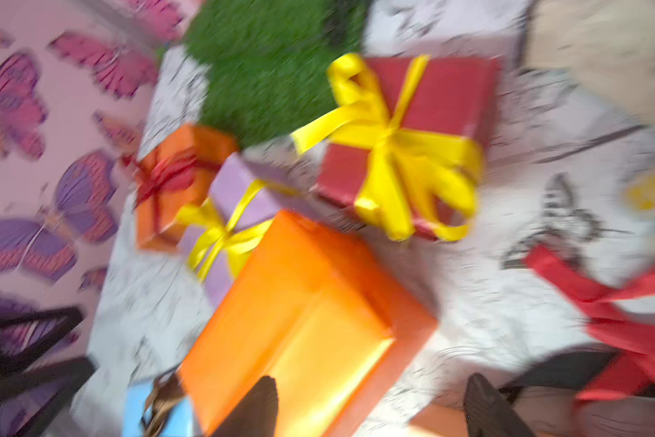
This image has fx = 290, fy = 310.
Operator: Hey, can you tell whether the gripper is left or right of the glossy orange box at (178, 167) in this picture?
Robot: Right.
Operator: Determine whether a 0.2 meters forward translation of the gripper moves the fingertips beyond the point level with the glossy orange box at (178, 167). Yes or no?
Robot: No.
